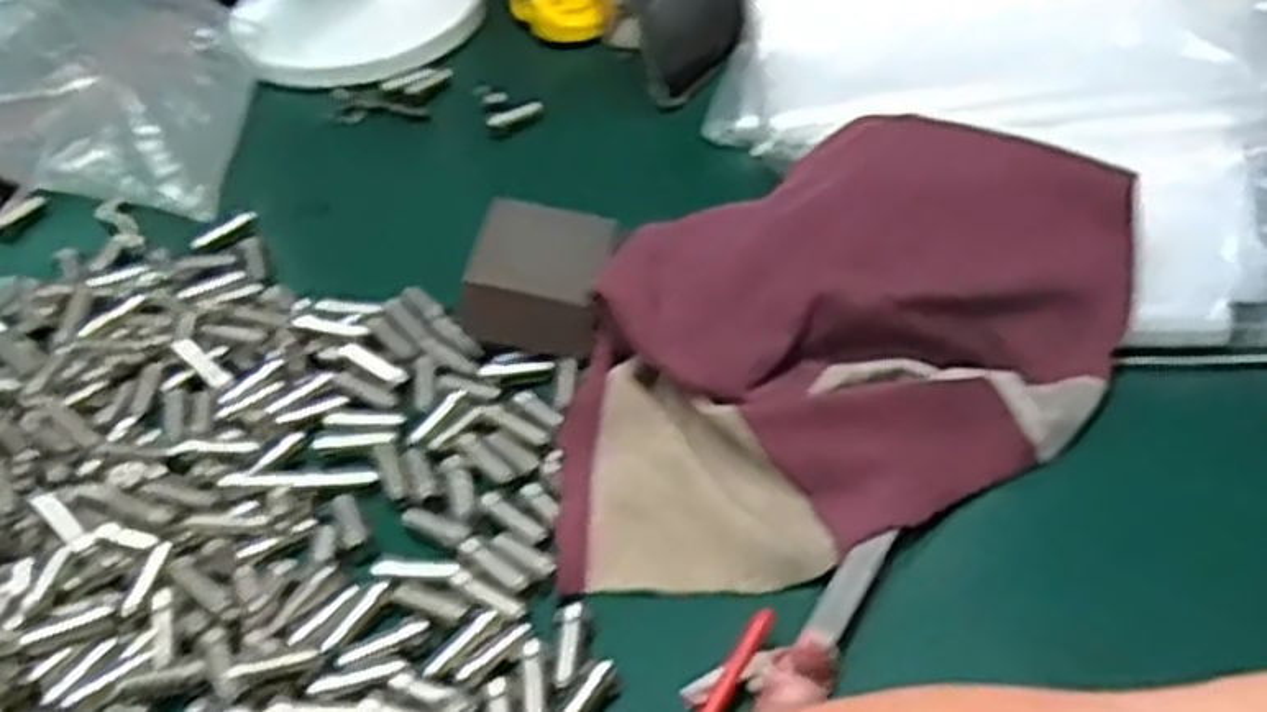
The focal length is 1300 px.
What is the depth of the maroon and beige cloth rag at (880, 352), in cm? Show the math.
Endpoints: (559, 492), (1132, 201)
Actual size ≈ 22.4 cm
Size in pixels = √((1132 - 559)² + (492 - 201)²) = 643 px
Distance = focal length · actual size / size in pixels = 1300 · 22.4 / 643 = 45.3 cm
